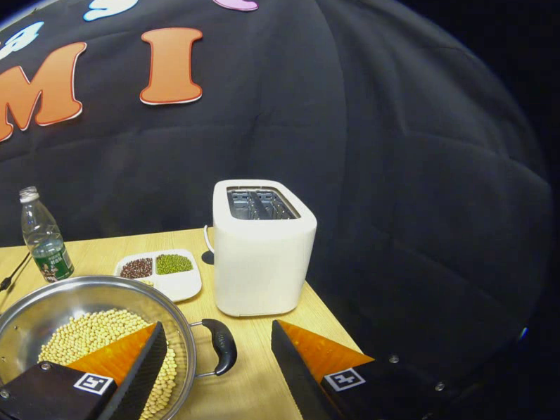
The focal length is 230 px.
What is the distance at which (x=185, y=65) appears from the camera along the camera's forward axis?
0.425 metres

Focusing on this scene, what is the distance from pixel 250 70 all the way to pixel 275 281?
0.583 meters

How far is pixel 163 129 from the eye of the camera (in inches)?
18.30

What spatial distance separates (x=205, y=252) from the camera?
41.4cm

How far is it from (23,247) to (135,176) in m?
0.406

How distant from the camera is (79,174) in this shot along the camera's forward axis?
15.34 inches

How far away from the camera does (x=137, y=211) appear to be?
1.661 feet

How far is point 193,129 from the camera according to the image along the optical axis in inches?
19.62

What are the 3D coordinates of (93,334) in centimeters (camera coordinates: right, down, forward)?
(-20.7, 16.9, 15.7)

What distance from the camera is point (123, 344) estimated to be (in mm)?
80

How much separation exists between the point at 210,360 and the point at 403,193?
59.4 centimetres

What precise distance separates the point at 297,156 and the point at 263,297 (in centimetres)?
48.2

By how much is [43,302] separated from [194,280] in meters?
0.234

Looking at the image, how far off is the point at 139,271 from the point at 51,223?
0.182 metres

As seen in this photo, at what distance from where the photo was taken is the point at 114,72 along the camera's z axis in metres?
0.341

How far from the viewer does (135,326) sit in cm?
19.2

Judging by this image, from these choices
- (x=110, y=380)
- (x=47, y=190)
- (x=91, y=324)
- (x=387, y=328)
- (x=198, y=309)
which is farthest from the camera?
(x=387, y=328)

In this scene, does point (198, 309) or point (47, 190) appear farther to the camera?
point (47, 190)

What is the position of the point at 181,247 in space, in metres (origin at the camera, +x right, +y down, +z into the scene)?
(-0.201, 0.089, 0.424)

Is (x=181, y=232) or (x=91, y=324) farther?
(x=181, y=232)

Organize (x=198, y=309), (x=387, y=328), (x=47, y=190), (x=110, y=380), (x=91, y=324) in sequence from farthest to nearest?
(x=387, y=328) → (x=47, y=190) → (x=198, y=309) → (x=91, y=324) → (x=110, y=380)

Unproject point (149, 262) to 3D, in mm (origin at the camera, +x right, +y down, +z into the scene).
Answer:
(-232, 107, 346)

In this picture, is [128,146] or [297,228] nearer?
[297,228]
